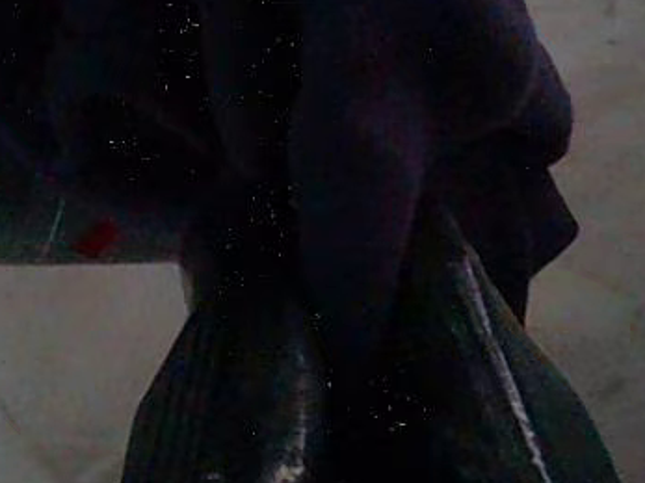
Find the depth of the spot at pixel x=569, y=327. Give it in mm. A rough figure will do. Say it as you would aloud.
seven hundred thirty-one millimetres

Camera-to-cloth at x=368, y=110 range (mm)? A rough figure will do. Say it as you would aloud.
sixty-seven millimetres

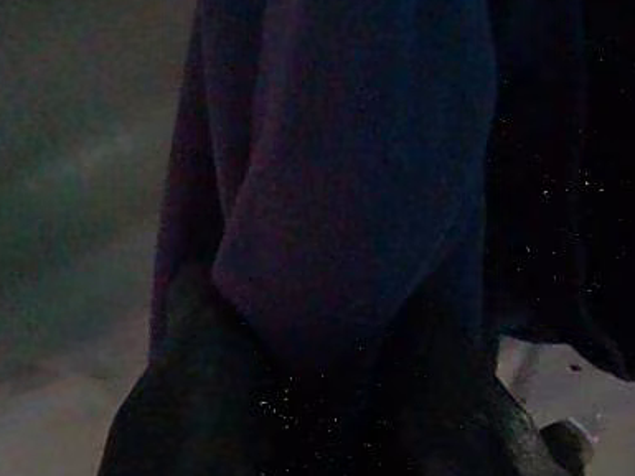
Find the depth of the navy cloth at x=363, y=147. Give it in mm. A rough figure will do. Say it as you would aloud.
sixty-one millimetres

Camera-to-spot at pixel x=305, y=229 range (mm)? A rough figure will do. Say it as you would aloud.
sixty-two millimetres

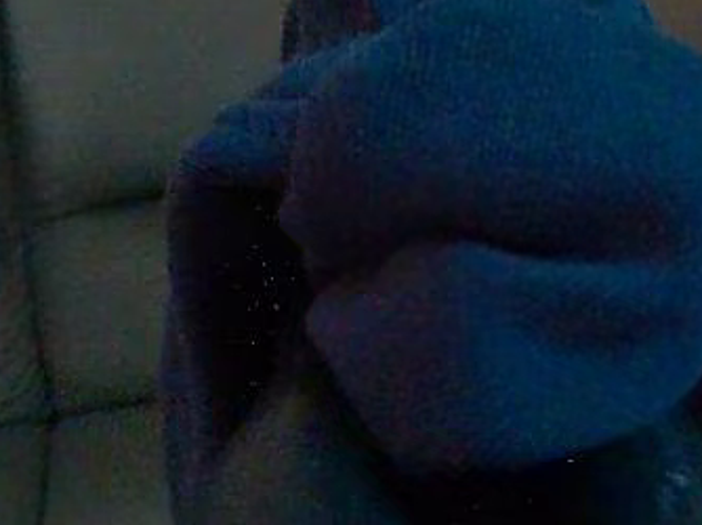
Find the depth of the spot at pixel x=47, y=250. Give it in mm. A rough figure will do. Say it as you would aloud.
nine hundred sixty-eight millimetres

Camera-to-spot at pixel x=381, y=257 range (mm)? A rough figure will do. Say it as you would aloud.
sixty-seven millimetres

